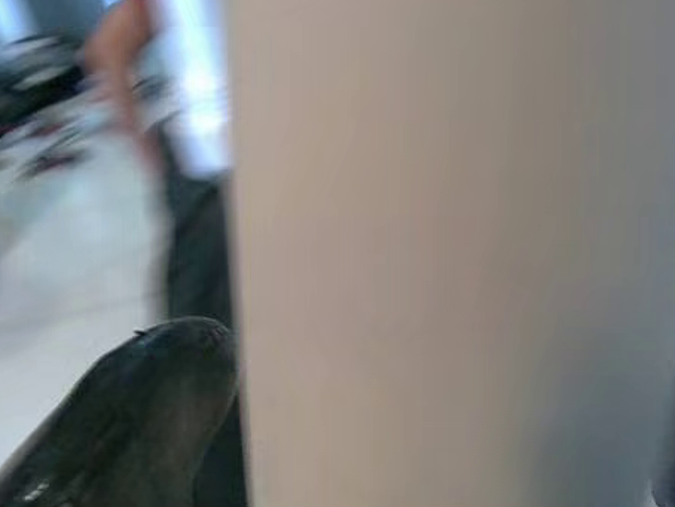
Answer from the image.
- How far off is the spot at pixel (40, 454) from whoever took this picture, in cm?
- about 6.0 centimetres
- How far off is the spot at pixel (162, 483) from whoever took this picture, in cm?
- about 7.1 centimetres
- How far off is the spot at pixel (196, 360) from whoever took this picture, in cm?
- about 7.9 centimetres
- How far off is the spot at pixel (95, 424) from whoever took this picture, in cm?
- about 6.2 centimetres
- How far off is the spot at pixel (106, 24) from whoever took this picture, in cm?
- about 87.9 centimetres
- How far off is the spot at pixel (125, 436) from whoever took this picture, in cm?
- about 6.4 centimetres
